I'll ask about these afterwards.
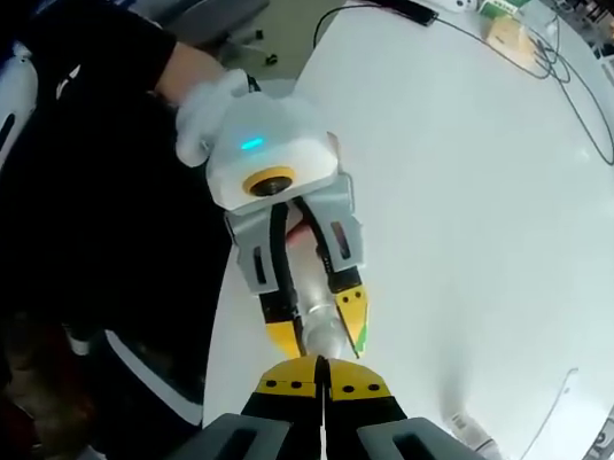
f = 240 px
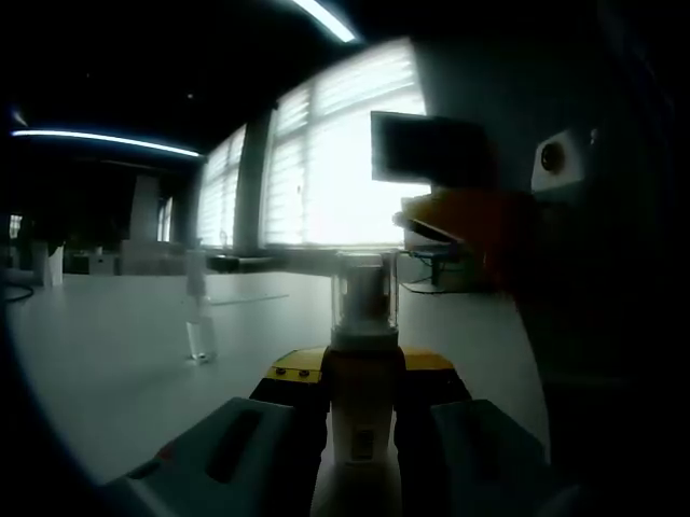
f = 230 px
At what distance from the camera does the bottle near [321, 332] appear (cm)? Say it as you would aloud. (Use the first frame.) sixteen centimetres
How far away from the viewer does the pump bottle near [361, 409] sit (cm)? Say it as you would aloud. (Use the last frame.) eight centimetres
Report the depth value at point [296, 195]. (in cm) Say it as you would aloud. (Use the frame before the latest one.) sixteen centimetres
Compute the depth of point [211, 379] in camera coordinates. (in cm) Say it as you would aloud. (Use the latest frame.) sixteen centimetres
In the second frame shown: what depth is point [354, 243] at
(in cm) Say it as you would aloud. one hundred sixty-one centimetres
